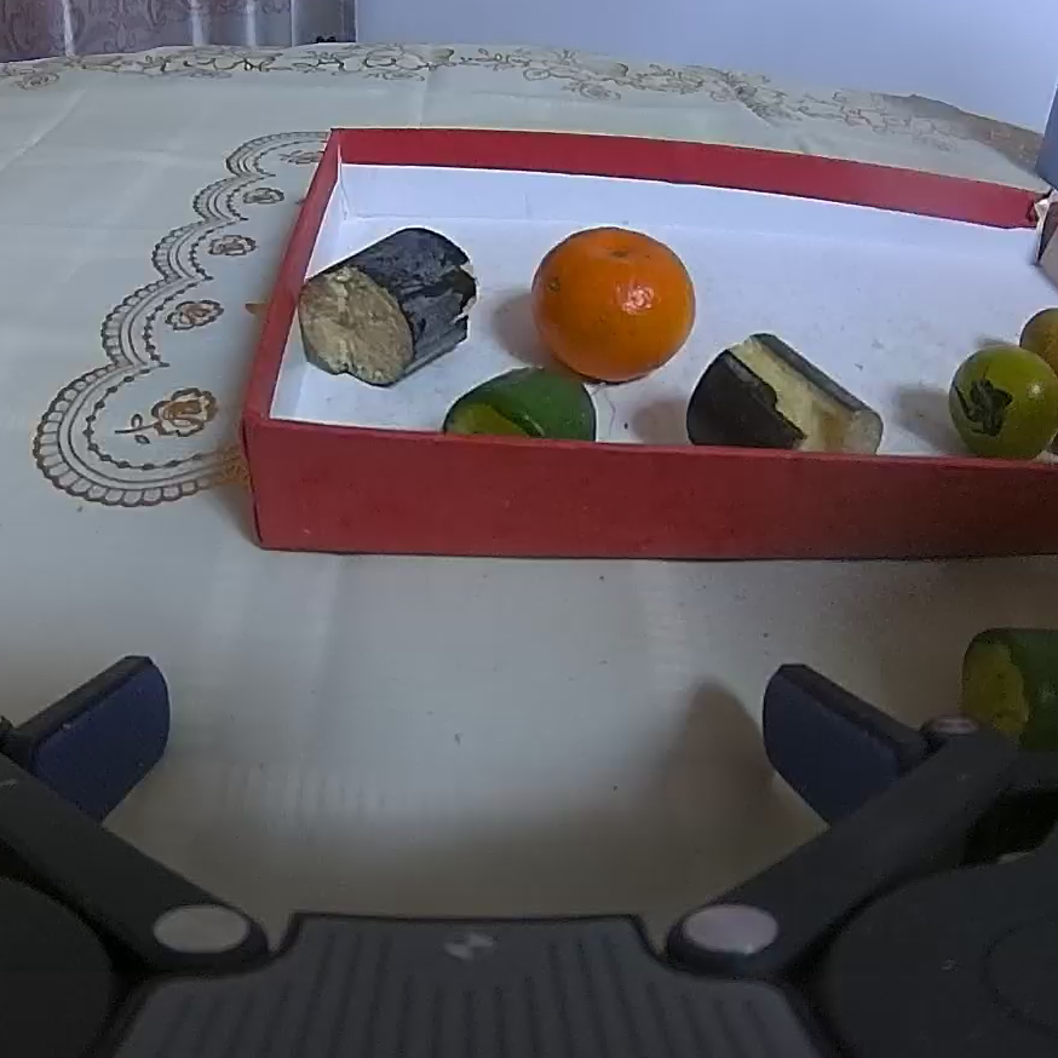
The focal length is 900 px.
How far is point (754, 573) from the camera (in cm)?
18.9
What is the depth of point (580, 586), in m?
0.183
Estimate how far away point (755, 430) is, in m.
0.187
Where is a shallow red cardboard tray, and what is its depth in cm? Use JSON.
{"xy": [334, 484], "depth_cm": 17.3}
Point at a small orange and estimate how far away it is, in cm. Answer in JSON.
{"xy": [610, 293], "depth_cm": 22.5}
